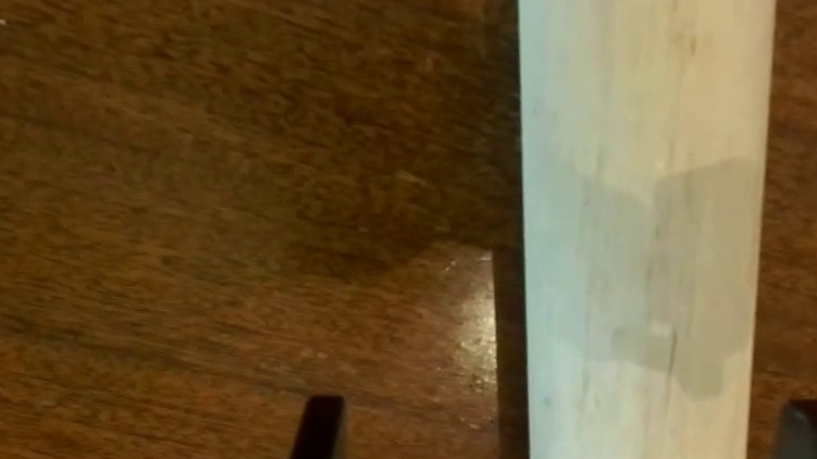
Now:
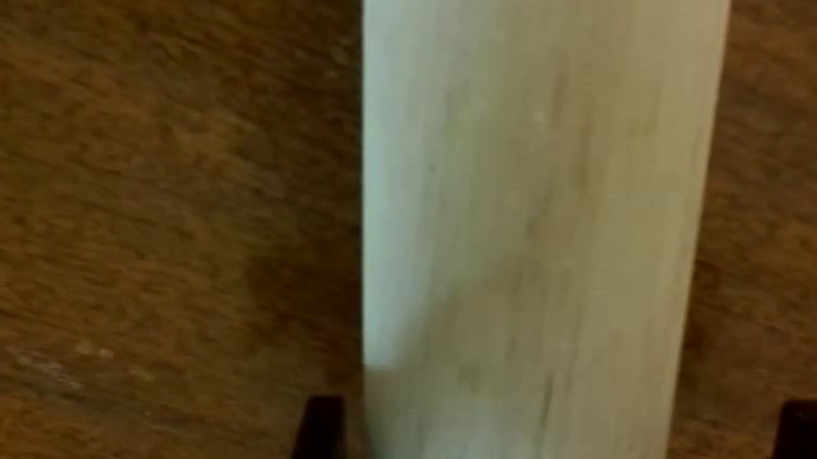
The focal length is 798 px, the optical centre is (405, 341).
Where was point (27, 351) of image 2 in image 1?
[265, 359]
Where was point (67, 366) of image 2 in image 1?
[294, 367]
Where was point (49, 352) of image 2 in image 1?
[281, 358]
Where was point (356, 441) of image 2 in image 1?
[506, 408]
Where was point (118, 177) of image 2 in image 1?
[331, 226]
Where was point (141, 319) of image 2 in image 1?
[348, 328]
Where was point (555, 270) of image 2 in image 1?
[669, 261]
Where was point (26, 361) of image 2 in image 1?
[264, 366]
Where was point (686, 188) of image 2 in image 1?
[752, 200]
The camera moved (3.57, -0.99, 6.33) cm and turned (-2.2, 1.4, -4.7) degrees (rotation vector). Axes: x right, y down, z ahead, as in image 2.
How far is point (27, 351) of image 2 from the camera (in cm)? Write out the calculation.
In image 1: (265, 359)
Lens distortion: small
With the camera's turn undone = (265, 359) rotated by (2.2, -1.4, 4.7) degrees = (245, 316)
Parallax in x = 245 - 27 = 218 px
Pixels from centre = 245 - 405 = -160 px
Depth = (focal length * move right - pixels from centre * move ahead) / parallax = (798 * 3.57 - (-160) * 6.33) / 218 = (2848.86 - (-1012.8)) / 218 = 3861.66 / 218 = 17.7 cm
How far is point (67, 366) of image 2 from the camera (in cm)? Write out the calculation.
In image 1: (294, 367)
Lens distortion: small
With the camera's turn undone = (294, 367) rotated by (2.2, -1.4, 4.7) degrees = (274, 326)
Parallax in x = 274 - 67 = 207 px
Pixels from centre = 274 - 405 = -131 px
Depth = (focal length * move right - pixels from centre * move ahead) / parallax = (798 * 3.57 - (-131) * 6.33) / 207 = (2848.86 - (-829.23)) / 207 = 3678.09 / 207 = 17.8 cm
